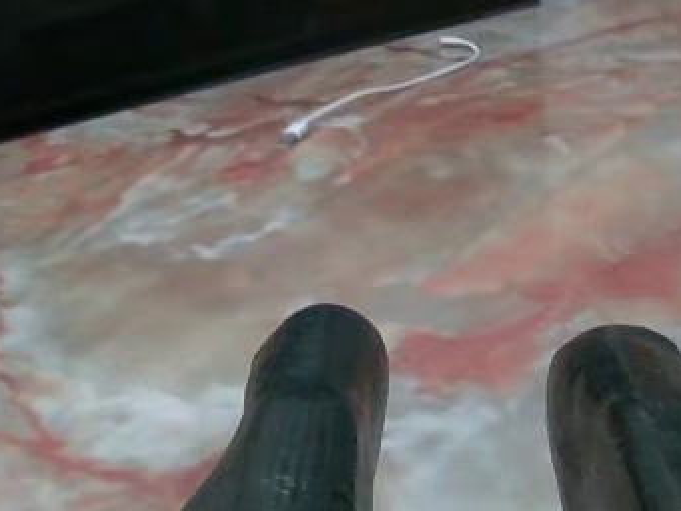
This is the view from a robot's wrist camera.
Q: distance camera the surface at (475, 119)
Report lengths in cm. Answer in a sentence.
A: The depth of the surface at (475, 119) is 56.8 centimeters.
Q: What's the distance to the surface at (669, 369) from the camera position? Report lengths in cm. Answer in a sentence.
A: The surface at (669, 369) has a depth from the camera of 8.5 centimeters.
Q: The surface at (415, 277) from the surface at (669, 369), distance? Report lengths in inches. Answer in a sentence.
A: The real-world distance between the surface at (415, 277) and the surface at (669, 369) is approximately 12.2 inches.
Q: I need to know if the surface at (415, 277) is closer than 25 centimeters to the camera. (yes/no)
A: No
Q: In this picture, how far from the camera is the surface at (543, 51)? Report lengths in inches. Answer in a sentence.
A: Relative to the camera, the surface at (543, 51) sits at a depth of 26.4 inches.
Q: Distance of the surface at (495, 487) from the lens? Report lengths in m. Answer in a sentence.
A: From the viewpoint of this photo, the surface at (495, 487) is 0.261 meters away.
